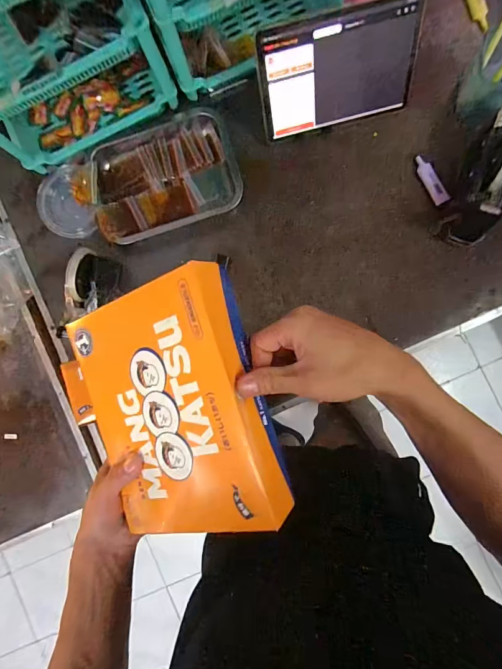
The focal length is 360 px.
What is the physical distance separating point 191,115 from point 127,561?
2.267 ft

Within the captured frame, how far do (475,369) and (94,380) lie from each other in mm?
1451

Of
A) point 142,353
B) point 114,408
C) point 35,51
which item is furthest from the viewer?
point 35,51

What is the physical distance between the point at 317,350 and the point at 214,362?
0.08m

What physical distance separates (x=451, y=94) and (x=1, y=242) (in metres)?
0.84

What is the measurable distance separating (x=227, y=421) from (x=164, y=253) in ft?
1.59

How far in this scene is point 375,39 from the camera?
543mm

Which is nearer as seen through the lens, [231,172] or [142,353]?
[142,353]

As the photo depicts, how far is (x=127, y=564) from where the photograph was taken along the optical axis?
378mm

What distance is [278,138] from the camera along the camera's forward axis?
645 mm

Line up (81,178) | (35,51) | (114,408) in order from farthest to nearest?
(81,178) → (35,51) → (114,408)

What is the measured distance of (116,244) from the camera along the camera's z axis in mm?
653

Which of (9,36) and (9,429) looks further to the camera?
(9,429)

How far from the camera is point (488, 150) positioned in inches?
21.77

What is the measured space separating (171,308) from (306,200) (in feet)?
1.48

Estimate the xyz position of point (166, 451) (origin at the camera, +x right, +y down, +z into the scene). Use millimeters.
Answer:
(-74, 103, 313)

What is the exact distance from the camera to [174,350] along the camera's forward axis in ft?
0.96

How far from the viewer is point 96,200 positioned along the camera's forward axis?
0.64 m

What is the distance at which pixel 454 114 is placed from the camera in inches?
25.37

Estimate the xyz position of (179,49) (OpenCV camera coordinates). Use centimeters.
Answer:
(-10.7, -42.9, 54.6)

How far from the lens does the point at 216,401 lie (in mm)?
280

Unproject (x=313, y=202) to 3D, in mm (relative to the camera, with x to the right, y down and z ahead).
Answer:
(112, -236, 641)
